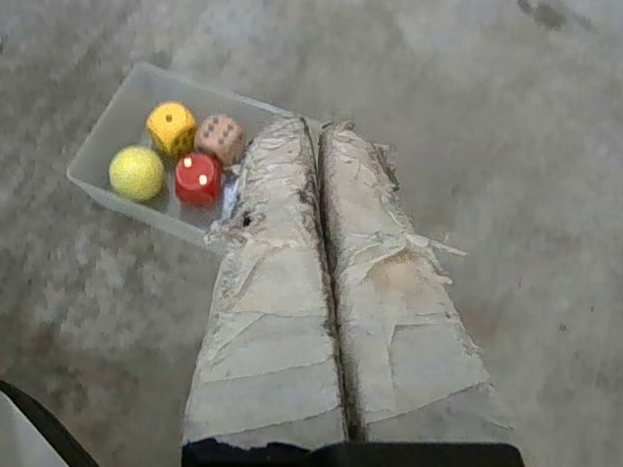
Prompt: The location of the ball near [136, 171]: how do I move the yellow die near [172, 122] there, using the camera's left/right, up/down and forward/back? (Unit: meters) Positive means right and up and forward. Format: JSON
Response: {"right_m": -0.037, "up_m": -0.060, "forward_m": -0.034}

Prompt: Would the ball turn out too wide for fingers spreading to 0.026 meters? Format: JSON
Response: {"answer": true}

